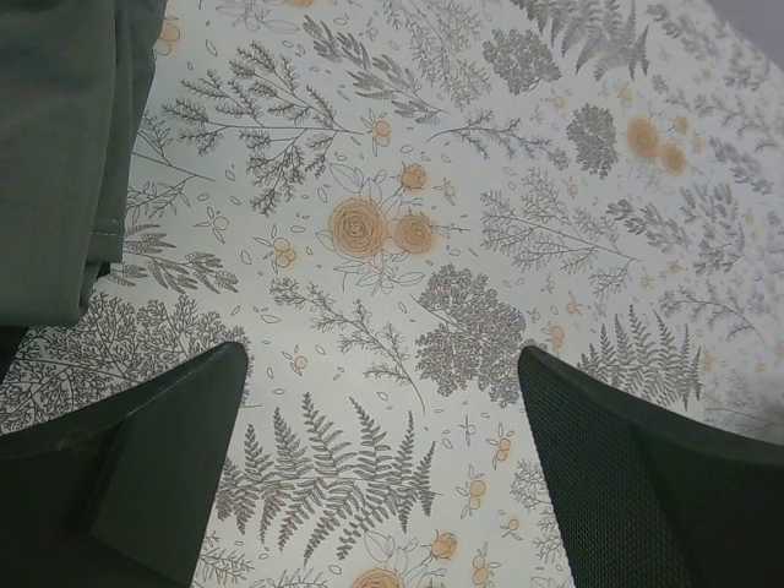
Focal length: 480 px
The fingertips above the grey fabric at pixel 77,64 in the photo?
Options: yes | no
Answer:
no
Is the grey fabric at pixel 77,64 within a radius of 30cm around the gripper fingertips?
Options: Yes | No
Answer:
Yes
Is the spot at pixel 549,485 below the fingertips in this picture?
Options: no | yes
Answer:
yes
